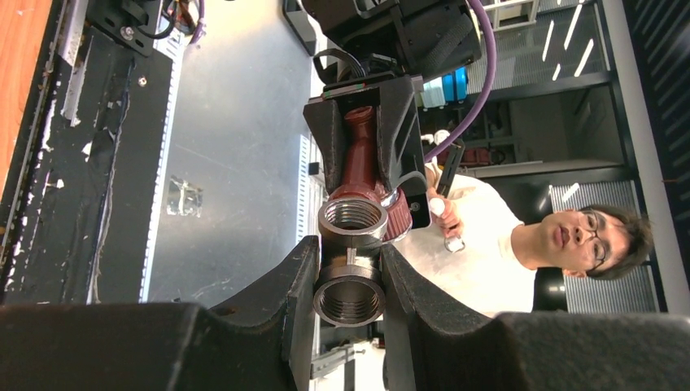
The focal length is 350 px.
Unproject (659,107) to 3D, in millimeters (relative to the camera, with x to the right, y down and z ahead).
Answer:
(2871, -855, 3228)

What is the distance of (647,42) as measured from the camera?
3.314 meters

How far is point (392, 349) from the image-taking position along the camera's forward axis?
0.093 metres

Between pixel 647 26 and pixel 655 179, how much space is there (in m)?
1.453

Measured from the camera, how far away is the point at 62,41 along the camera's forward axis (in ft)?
1.075

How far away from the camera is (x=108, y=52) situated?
0.370m

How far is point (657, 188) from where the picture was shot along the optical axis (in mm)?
3237

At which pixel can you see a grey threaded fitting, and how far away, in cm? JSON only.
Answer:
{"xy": [348, 300], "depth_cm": 12.0}

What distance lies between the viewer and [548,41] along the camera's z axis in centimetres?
403.9

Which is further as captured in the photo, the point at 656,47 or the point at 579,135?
the point at 579,135

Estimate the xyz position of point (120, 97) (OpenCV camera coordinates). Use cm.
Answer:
(-25.1, -11.1, 37.8)

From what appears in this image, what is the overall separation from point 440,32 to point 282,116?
19.05 inches

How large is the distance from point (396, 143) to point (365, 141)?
2.0cm

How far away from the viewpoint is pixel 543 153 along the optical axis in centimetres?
407.4

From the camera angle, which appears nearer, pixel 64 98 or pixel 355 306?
pixel 355 306

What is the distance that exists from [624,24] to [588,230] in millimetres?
3953

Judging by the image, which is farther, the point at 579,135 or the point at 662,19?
the point at 579,135

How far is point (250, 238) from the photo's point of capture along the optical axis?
57.8 cm
